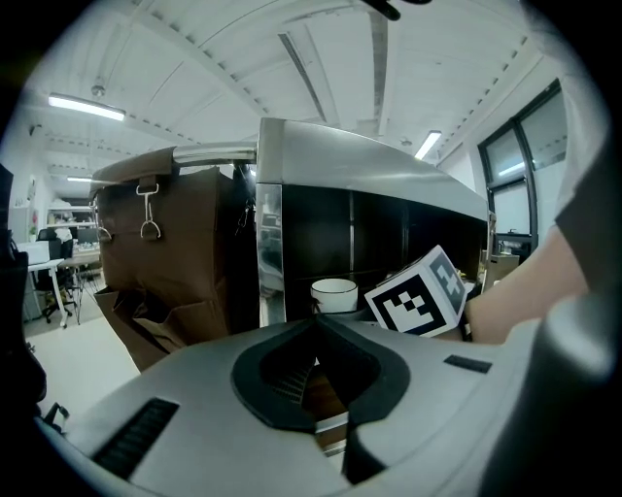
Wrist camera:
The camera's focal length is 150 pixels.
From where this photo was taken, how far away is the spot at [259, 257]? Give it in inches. 5.5
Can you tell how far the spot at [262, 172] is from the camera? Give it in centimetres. 13.2
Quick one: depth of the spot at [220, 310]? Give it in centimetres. 14.3
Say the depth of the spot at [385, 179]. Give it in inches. 6.8
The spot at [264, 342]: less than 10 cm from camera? yes
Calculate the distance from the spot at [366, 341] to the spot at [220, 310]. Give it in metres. 0.154
